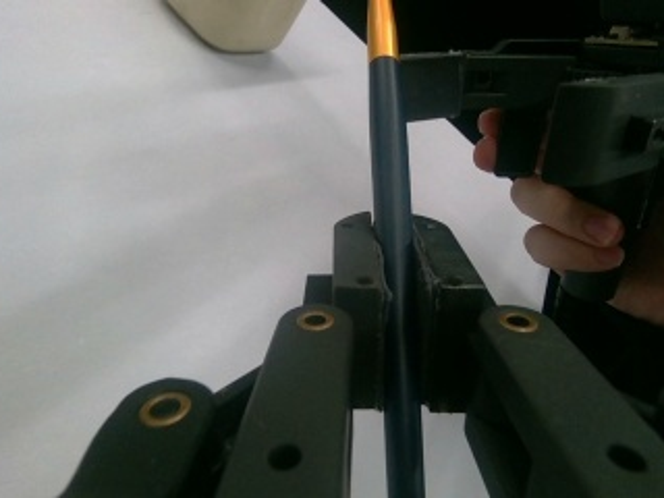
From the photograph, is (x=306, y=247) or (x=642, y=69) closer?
(x=642, y=69)

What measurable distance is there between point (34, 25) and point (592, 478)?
0.290 meters

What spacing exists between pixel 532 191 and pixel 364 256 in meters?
0.140

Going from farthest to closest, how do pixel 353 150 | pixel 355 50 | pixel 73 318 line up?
pixel 355 50
pixel 353 150
pixel 73 318

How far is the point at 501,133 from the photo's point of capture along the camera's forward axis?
0.623 ft

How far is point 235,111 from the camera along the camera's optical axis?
0.904 feet

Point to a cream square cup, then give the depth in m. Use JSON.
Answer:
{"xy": [235, 19], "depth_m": 0.289}

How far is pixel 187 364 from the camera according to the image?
16.2 cm

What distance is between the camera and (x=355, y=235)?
0.100 metres

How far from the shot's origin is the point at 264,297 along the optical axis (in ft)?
0.657

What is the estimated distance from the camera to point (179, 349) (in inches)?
6.45

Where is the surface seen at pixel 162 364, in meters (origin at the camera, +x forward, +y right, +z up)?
(0.157, -0.059, -0.040)

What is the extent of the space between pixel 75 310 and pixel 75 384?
26mm

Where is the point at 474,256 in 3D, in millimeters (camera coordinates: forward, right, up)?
(331, 105, -5)

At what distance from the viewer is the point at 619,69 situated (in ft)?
0.538

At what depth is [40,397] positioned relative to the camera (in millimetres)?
132

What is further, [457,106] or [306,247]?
[306,247]

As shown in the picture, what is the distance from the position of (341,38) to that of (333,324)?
1.471 ft
